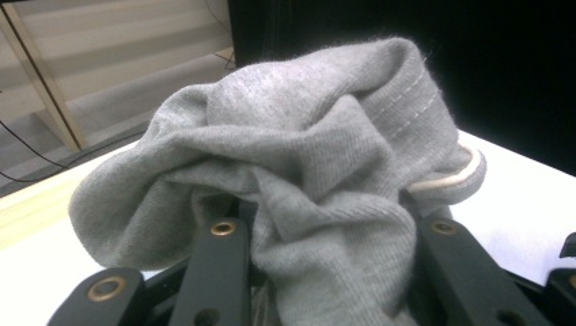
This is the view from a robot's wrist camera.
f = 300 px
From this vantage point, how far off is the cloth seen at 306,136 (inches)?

roughly 2.7 inches

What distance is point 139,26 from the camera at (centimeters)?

roughly 130.0 centimeters

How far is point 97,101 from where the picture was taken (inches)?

roughly 54.0 inches

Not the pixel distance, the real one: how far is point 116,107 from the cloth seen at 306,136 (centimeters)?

roughly 165.9 centimeters

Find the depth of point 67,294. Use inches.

roughly 9.5 inches

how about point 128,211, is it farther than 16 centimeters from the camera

no

